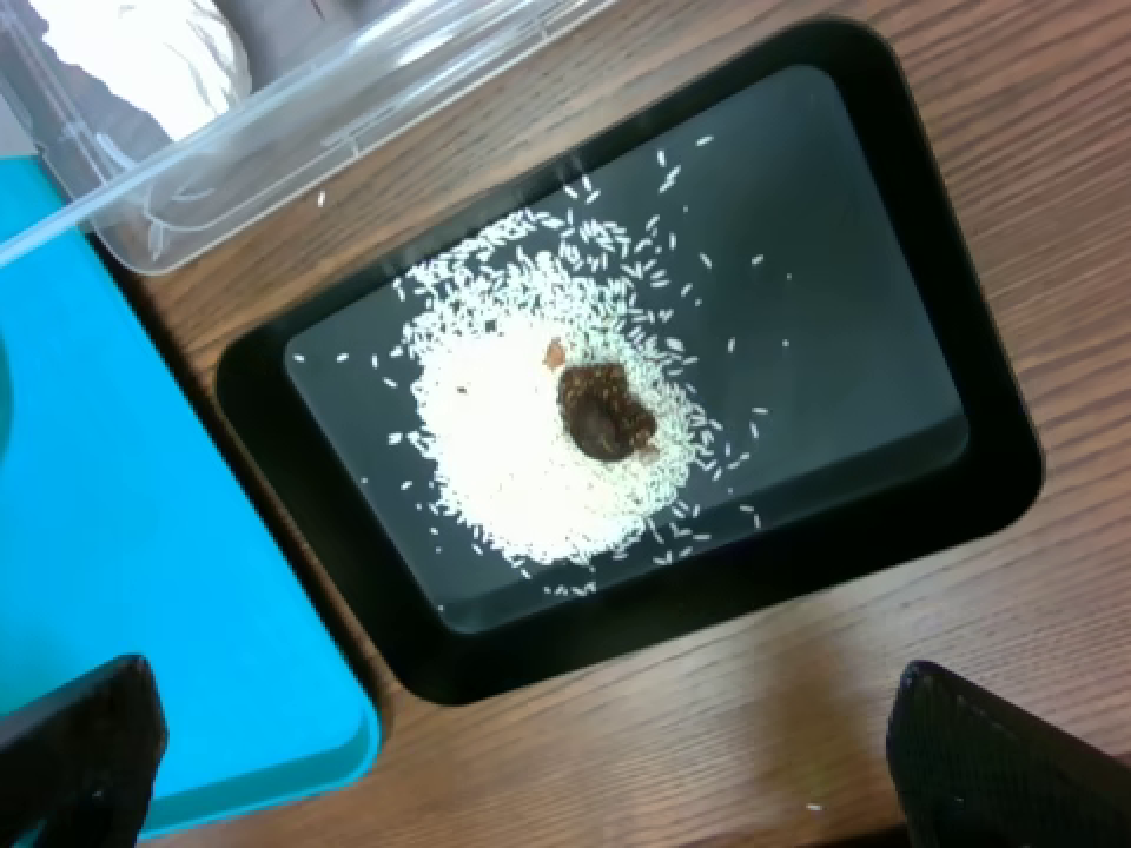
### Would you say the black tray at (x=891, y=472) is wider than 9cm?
Yep

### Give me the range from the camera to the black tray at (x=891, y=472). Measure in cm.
30.9

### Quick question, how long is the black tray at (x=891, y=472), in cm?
28.5

